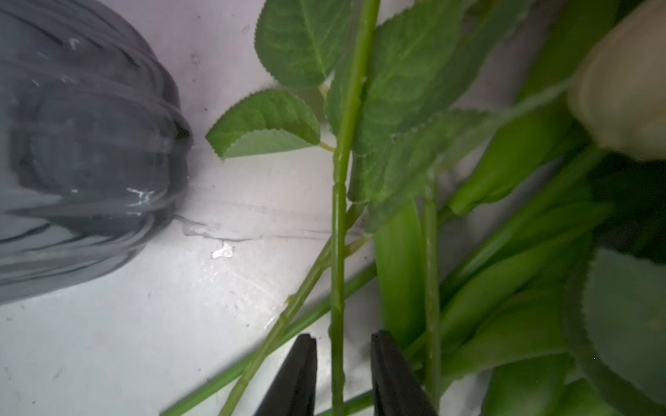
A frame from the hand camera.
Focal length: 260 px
The spot at [561, 262] lies at roughly 3.5 in from the camera.
The spot at [319, 204] lies at roughly 4.4 in from the camera.
The spot at [567, 187] lies at roughly 3.3 in from the camera.
The spot at [598, 224] lies at roughly 3.4 in from the camera.
The spot at [337, 277] lies at roughly 3.7 in from the camera.
